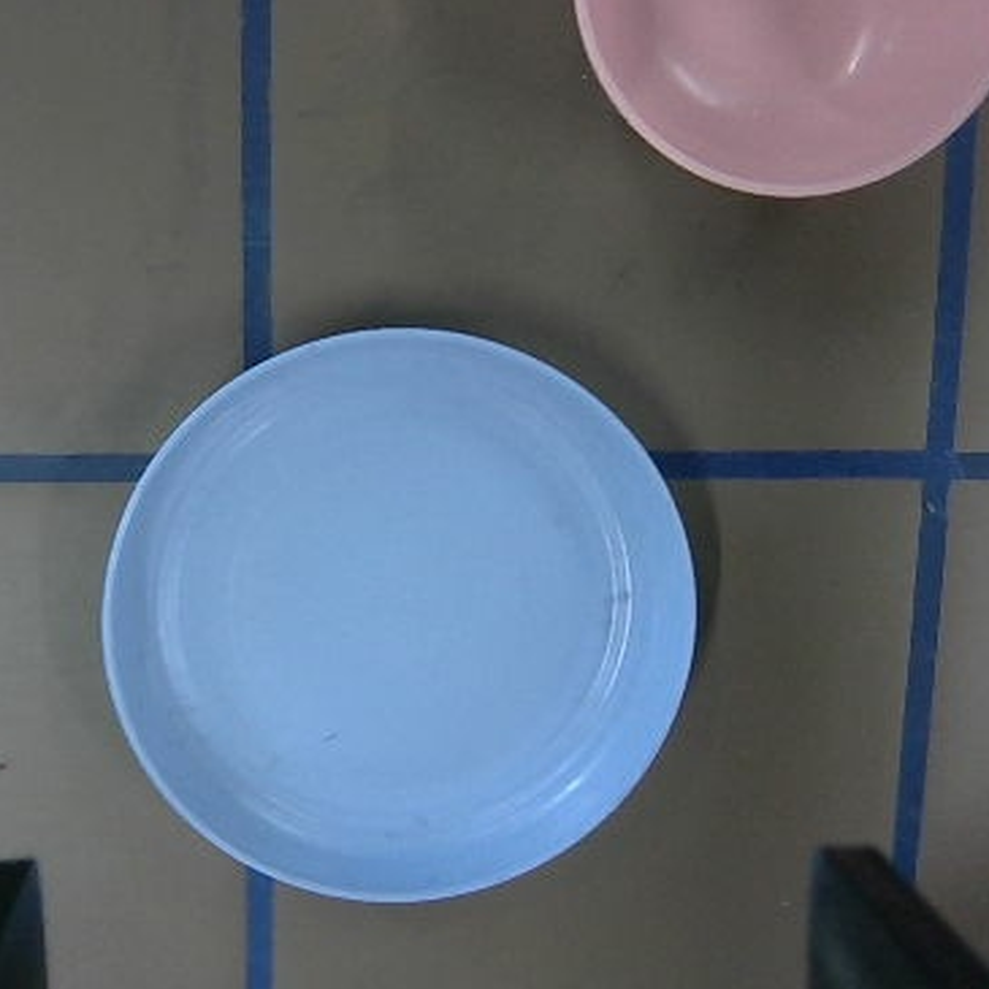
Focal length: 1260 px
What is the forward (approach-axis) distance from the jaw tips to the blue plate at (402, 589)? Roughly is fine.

approx. 285 mm

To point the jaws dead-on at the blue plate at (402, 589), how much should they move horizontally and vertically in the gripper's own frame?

right 14 mm, then down 32 mm

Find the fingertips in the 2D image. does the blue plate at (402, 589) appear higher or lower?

higher

